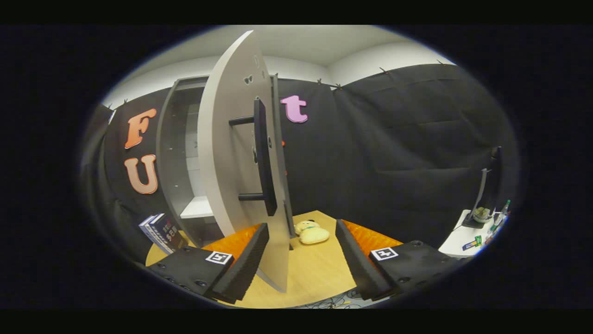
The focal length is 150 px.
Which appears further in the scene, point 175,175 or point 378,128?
point 378,128

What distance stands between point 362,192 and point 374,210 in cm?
20.5

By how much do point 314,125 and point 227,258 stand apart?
1.253 m

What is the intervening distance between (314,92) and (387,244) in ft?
4.797

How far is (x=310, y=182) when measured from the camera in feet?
3.889

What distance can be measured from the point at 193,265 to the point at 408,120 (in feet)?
4.114

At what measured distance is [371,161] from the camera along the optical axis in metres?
1.094

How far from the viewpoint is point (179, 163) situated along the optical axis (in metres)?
0.486

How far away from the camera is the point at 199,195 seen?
62.1 centimetres

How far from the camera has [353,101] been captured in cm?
119.6

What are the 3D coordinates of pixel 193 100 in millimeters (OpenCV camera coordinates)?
(-517, -404, 516)

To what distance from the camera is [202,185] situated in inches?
24.72

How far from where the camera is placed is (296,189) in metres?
1.150

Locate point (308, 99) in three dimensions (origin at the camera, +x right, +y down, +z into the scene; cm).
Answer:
(7.6, -73.8, 119.4)

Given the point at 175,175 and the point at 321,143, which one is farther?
the point at 321,143

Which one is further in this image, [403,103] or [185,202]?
[403,103]

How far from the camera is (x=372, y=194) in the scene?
3.586 feet

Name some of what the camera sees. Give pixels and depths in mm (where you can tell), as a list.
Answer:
- pale yellow plush toy (311,232): 787 mm
- grey cabinet (173,153): 432 mm
- dark bar handle (264,157)
- white shelf (197,208): 472 mm
- wooden table (319,273)
- small white table (465,239)
